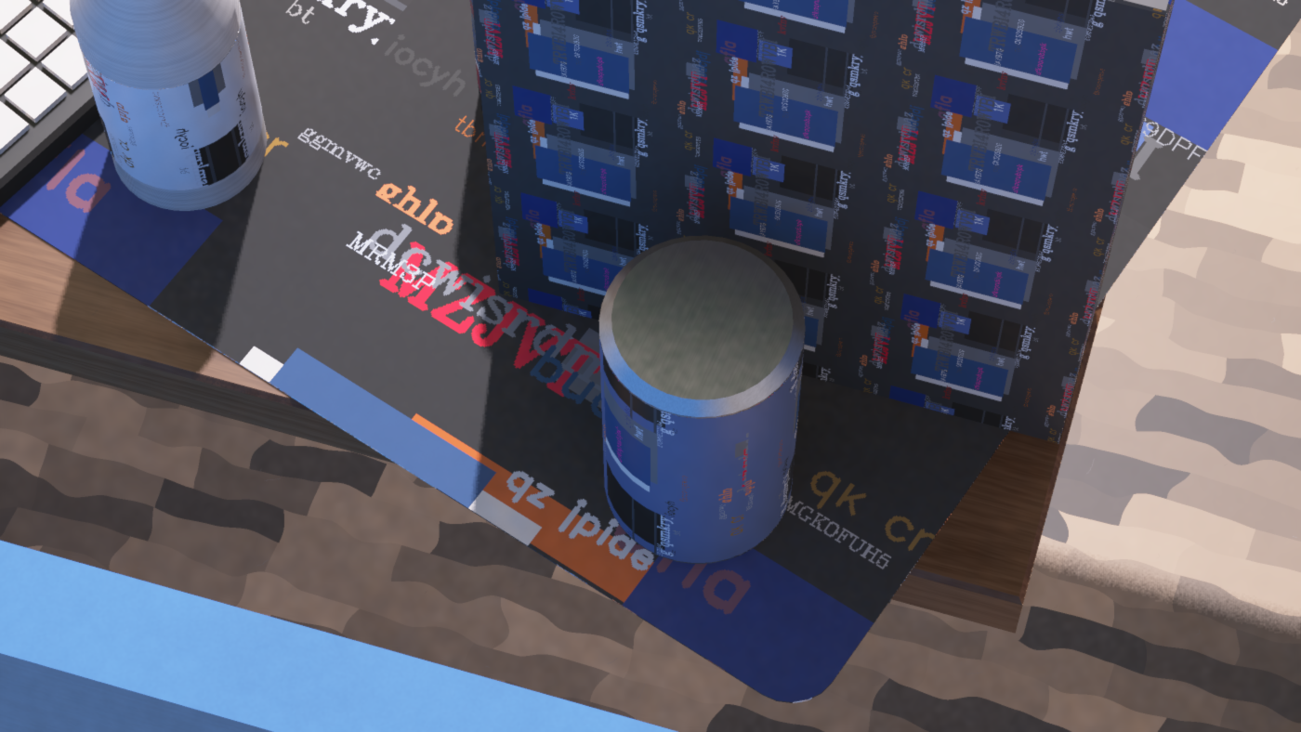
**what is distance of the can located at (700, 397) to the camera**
That's 39 inches.

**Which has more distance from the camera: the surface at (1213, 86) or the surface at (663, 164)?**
The surface at (1213, 86) is more distant.

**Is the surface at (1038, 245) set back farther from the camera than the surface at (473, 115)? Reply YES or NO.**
NO

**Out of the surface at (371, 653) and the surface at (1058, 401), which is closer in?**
Going with the surface at (371, 653).

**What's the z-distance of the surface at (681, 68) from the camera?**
39 inches.

